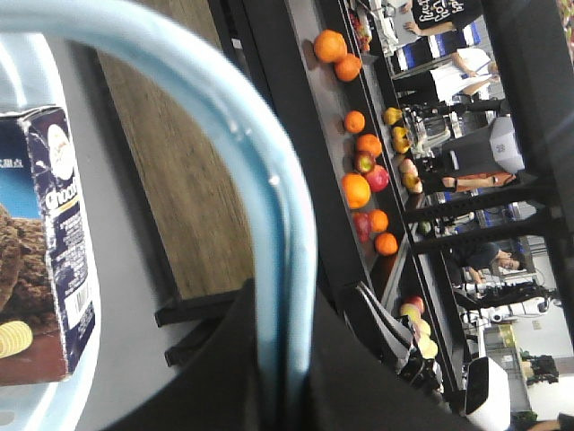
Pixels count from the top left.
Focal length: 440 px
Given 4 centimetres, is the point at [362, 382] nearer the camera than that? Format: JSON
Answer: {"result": false}
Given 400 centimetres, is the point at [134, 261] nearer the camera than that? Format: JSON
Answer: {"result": true}
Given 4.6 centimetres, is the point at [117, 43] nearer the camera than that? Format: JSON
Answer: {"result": false}
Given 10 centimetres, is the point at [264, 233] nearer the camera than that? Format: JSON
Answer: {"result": true}
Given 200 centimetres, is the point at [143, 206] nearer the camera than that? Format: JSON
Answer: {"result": true}
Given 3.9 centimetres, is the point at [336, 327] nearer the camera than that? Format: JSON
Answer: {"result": false}
